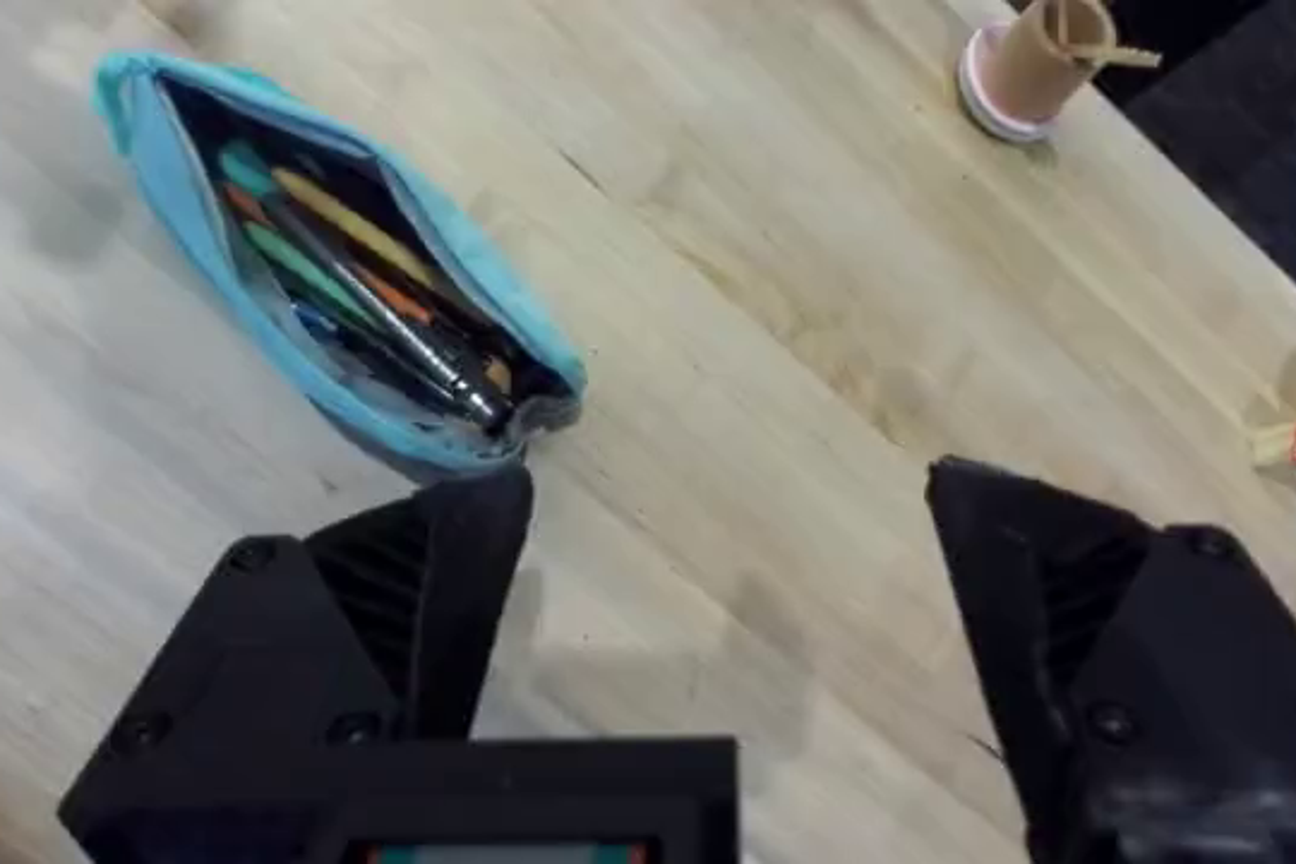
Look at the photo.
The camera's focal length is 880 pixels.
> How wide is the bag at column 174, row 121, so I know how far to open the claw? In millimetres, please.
around 95 mm
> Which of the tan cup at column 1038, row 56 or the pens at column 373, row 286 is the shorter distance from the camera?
the pens
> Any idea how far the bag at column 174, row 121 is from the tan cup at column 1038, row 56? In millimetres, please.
around 449 mm
